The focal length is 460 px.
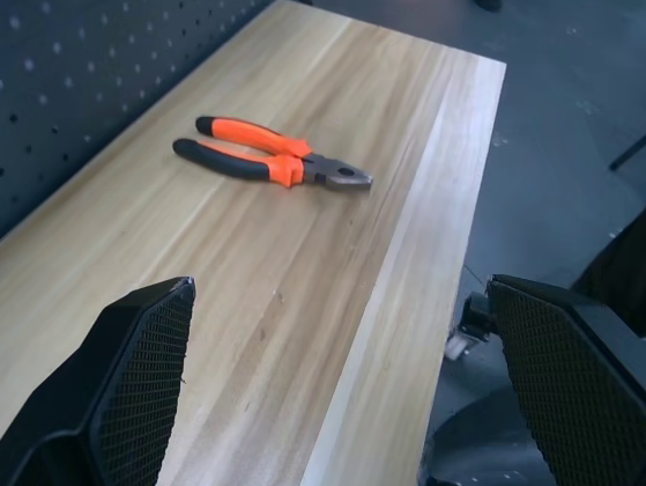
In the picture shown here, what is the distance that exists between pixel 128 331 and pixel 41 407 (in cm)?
1.7

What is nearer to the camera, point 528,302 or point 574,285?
point 528,302

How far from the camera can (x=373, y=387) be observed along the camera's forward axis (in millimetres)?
264

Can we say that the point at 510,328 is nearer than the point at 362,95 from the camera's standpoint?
Yes

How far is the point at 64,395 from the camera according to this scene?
0.199ft

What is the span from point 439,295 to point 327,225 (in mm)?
94

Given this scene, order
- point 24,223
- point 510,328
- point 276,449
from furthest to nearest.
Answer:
1. point 24,223
2. point 276,449
3. point 510,328

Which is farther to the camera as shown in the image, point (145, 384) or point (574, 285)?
point (574, 285)

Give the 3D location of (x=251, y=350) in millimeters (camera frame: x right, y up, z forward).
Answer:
(-42, -64, 269)

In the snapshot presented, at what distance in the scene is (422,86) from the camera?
476mm

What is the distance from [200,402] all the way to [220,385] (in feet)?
0.04

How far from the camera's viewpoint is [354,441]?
9.58 inches

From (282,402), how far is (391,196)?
18.5 centimetres

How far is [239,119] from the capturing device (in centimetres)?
40.4

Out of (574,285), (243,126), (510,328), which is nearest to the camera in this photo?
(510,328)

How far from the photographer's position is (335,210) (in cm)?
34.8

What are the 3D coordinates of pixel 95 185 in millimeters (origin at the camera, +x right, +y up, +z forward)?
(-169, 43, 331)

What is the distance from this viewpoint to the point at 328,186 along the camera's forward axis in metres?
0.36

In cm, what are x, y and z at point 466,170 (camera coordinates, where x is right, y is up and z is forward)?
(12.3, 6.2, 39.8)

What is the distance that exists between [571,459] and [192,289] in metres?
0.08

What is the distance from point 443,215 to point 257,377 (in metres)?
0.19

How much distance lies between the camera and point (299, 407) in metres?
0.25

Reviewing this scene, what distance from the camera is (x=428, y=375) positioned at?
273 millimetres
